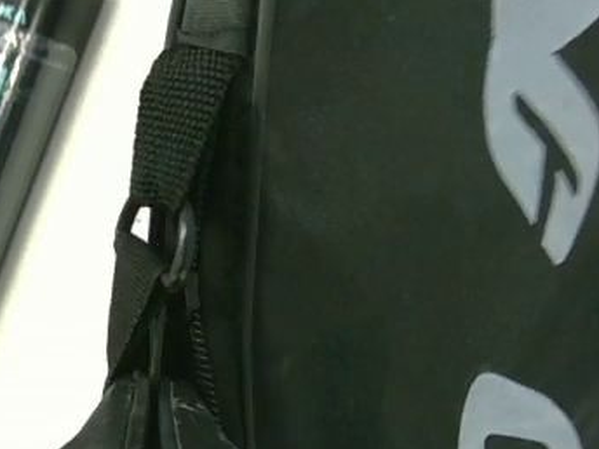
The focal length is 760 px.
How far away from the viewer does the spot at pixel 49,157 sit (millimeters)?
Maybe 539 millimeters.
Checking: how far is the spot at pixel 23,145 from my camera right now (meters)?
It's 0.52 meters away.
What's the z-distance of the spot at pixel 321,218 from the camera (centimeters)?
16 centimeters, roughly.
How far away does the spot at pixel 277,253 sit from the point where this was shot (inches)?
I'd estimate 6 inches.
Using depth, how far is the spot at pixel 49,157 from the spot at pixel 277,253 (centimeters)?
Straight line: 43 centimeters.
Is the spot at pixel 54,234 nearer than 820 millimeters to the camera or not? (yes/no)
Yes
